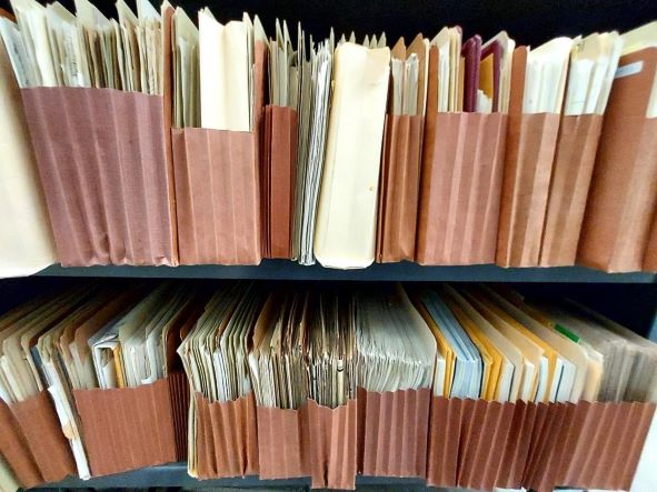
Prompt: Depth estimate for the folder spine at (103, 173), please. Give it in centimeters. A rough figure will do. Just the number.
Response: 40

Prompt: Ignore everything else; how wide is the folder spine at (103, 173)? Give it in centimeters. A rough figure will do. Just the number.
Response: 13

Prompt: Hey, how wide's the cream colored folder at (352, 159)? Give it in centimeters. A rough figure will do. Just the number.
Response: 6

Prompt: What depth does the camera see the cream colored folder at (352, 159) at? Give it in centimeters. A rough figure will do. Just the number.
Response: 40

